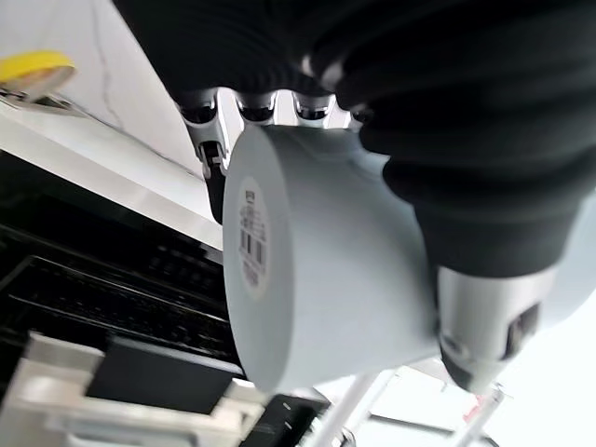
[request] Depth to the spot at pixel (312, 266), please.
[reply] 70 millimetres.
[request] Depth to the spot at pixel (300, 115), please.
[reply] 131 millimetres.
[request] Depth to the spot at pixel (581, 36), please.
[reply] 37 millimetres.
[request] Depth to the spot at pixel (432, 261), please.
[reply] 72 millimetres.
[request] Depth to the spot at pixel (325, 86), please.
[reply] 63 millimetres.
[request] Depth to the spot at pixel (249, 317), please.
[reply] 102 millimetres.
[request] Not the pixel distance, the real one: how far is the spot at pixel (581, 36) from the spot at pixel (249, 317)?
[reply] 101 millimetres.
